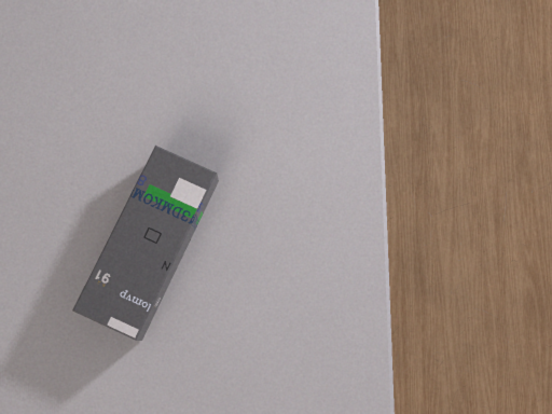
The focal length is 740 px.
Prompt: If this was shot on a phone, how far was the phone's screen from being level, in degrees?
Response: about 11°

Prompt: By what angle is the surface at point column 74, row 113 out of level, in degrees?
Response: about 0°

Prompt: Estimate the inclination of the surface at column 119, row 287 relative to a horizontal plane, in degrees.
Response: about 0°

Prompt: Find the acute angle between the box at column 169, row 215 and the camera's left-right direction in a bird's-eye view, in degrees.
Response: about 66°

